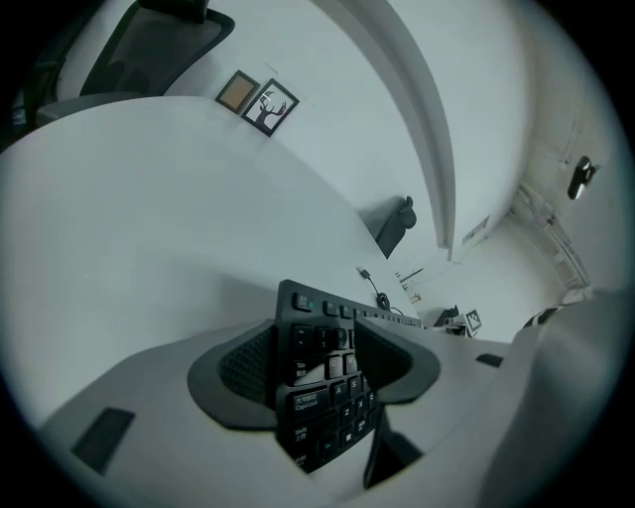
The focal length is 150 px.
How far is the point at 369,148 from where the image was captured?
0.685 m

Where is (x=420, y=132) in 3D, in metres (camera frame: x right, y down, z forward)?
(0.615, -0.707, 0.628)

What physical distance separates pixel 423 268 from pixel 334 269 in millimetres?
2628

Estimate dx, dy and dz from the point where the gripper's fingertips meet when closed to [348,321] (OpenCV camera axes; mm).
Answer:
(18, 1, -1)

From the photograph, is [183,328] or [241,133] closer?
[183,328]

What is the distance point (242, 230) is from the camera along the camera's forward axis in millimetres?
140

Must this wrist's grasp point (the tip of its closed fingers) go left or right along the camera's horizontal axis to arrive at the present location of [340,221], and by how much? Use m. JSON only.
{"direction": "right", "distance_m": 0.072}

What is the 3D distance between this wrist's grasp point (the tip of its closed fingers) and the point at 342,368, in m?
0.038

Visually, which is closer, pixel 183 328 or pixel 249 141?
pixel 183 328

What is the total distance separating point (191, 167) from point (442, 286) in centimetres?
319.3

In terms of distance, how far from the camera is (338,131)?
1.962ft

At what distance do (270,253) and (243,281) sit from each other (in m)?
0.047

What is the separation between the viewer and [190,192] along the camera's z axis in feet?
0.366

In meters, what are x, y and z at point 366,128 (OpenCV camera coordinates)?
(0.257, -0.623, 0.601)

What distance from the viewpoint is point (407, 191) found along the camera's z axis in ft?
3.173

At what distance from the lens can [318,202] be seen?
412mm

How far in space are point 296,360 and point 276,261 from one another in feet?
0.324

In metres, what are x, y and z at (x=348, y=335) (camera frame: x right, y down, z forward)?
(0.025, 0.063, 0.103)

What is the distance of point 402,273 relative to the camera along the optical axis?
2137mm

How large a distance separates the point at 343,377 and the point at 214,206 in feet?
0.606

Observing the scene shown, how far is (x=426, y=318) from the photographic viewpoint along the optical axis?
7.057 feet

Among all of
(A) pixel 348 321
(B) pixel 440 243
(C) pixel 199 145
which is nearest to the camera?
(A) pixel 348 321

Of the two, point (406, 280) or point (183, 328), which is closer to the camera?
point (183, 328)

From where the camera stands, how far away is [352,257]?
342 mm

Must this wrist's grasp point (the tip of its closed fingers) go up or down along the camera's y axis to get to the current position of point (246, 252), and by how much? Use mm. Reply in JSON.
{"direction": "up", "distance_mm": 54}

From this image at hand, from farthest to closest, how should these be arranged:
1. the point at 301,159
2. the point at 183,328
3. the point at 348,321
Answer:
the point at 301,159, the point at 348,321, the point at 183,328

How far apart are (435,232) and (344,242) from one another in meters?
1.766
